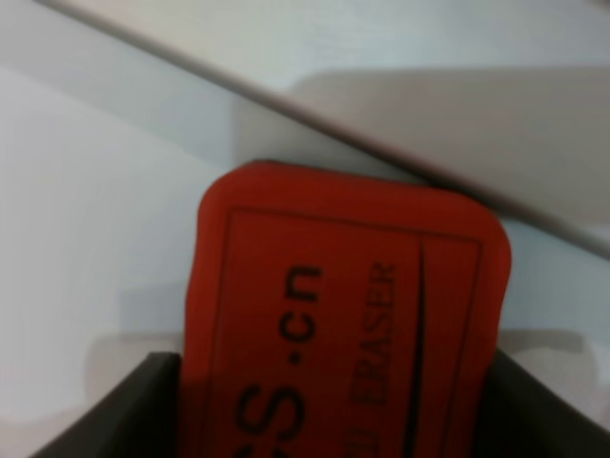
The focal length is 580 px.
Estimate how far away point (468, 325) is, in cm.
10.1
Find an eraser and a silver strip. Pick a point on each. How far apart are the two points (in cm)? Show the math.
Eraser: pixel (343, 316), depth ≈ 10.2 cm
Silver strip: pixel (400, 154), depth ≈ 11.9 cm
Offset in the image plane ≈ 3.3 cm
Depth offset = 11.9 − 10.2 = 1.7 cm
Total distance = √(offset in the image plane² + depth offset²) = √(3.3² + 1.7²) = 3.7 cm
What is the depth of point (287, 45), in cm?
11.3
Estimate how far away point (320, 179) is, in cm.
10.3
